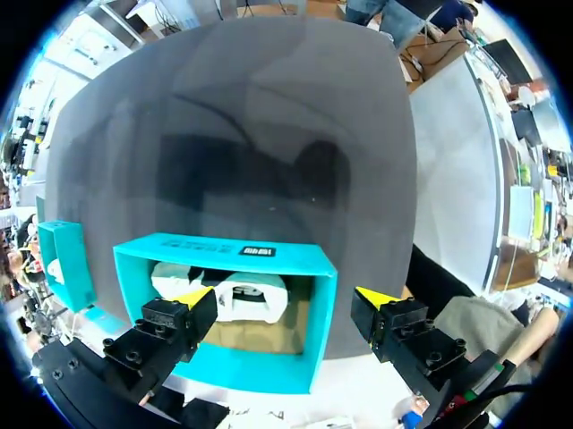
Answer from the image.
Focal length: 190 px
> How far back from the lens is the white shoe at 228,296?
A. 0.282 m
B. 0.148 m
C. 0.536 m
A.
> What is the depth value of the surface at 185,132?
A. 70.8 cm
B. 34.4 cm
B.
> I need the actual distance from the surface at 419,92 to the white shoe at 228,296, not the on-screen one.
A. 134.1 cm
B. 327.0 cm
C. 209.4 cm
A.
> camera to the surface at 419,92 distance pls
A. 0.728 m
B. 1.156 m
A.
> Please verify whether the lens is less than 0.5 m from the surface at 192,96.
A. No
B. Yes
B.
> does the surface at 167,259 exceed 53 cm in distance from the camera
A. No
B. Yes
A.
